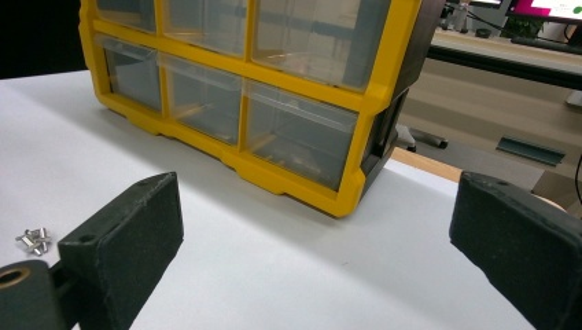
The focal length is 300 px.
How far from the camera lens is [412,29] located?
20.3 centimetres

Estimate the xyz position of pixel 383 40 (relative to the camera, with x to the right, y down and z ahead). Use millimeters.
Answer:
(64, -86, 205)

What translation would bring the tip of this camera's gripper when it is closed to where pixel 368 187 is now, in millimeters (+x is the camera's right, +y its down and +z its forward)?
(74, 18, 205)

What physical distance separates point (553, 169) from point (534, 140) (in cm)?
13.8

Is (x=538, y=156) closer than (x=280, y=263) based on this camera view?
No

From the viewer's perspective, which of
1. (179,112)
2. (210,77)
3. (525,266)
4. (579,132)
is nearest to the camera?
(525,266)

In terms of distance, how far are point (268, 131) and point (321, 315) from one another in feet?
0.571

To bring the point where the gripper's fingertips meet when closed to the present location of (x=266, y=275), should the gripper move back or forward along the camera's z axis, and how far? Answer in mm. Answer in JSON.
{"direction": "forward", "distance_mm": 106}

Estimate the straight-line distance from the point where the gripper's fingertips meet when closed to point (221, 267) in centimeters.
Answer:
14.1

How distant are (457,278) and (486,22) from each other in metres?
1.645

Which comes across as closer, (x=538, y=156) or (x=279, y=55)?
(x=279, y=55)

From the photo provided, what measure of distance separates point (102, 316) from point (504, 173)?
2.204 meters

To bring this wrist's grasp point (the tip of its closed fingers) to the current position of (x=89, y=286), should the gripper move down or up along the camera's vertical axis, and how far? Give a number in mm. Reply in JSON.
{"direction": "down", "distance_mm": 17}

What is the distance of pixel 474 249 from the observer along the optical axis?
3.27 inches

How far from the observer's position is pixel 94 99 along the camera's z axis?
0.453 meters

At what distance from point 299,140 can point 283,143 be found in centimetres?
1.9

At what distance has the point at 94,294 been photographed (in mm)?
58

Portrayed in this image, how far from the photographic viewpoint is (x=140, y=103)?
397mm

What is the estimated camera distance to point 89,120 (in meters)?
0.392

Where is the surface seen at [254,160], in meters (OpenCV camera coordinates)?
(-0.038, -0.005, 0.313)

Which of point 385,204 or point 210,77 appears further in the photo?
point 385,204

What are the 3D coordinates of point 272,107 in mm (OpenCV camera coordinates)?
(-17, -54, 285)

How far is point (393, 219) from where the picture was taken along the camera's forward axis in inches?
11.67

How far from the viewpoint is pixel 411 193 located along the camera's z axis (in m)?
0.343

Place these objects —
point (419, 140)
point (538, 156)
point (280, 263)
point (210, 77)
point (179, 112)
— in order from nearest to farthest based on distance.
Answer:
1. point (280, 263)
2. point (210, 77)
3. point (179, 112)
4. point (538, 156)
5. point (419, 140)

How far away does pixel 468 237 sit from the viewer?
8.5 cm

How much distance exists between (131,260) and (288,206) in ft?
0.752
